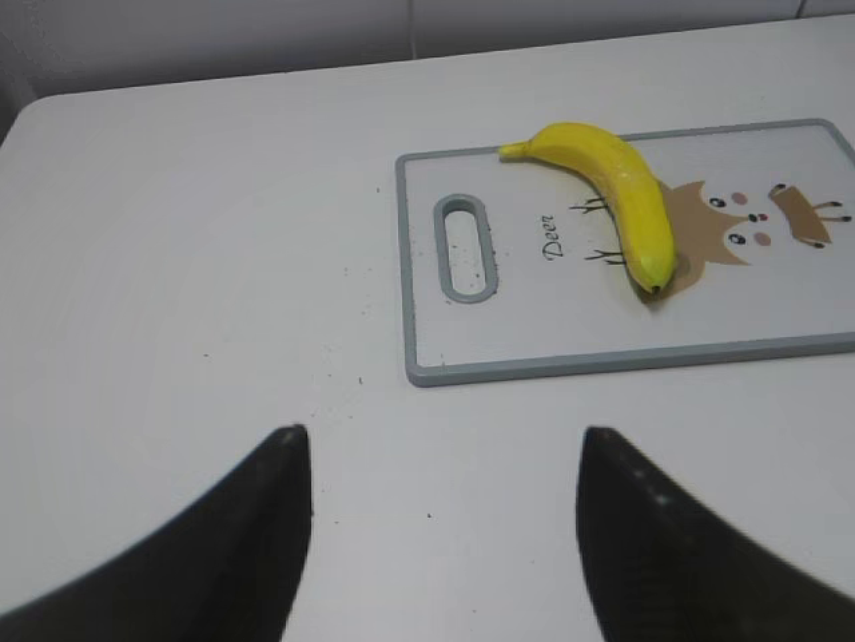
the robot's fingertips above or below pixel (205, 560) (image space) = above
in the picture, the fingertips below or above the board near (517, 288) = below
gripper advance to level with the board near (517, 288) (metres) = 0.319
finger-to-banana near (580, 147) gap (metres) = 0.417
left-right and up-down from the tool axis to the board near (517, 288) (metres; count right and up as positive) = 0.055, -0.074
